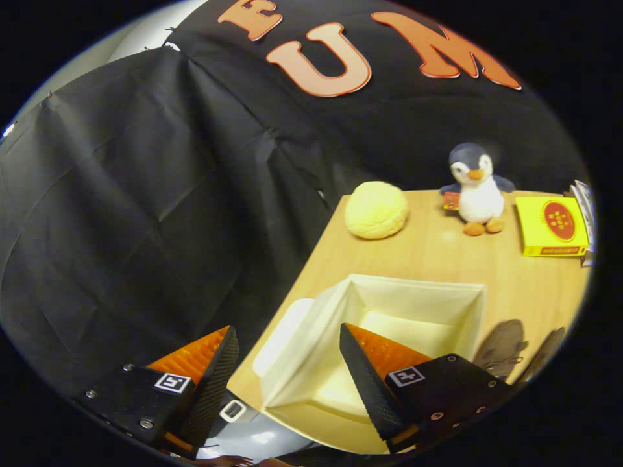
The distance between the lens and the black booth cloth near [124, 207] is 453 mm.
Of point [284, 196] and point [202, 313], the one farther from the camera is point [284, 196].
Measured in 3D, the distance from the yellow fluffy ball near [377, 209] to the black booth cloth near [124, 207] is 722 mm.
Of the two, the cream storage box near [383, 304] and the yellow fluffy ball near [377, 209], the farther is the yellow fluffy ball.
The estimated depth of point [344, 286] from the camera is 317 mm.
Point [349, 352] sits 116 mm from the camera.
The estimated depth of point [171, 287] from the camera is 564 mm.
